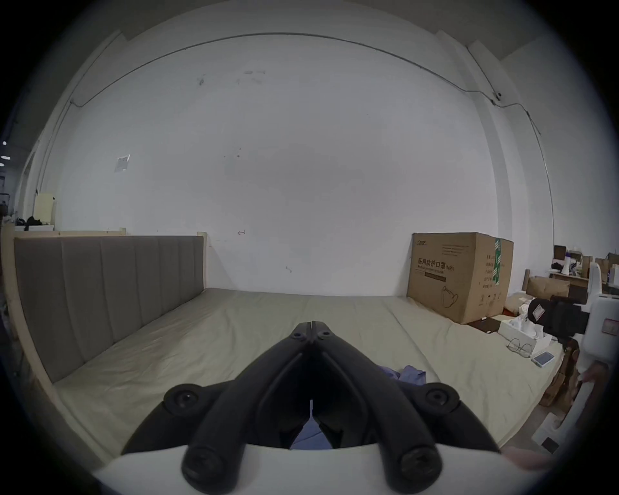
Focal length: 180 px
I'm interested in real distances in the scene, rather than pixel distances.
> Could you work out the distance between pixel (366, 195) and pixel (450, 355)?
About 109.0 centimeters apart.
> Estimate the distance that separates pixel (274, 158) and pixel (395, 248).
It's about 109.1 centimeters.
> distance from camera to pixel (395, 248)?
Pixel (395, 248) sits about 127.4 centimeters away.
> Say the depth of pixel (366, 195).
I'd estimate 123.0 centimeters.
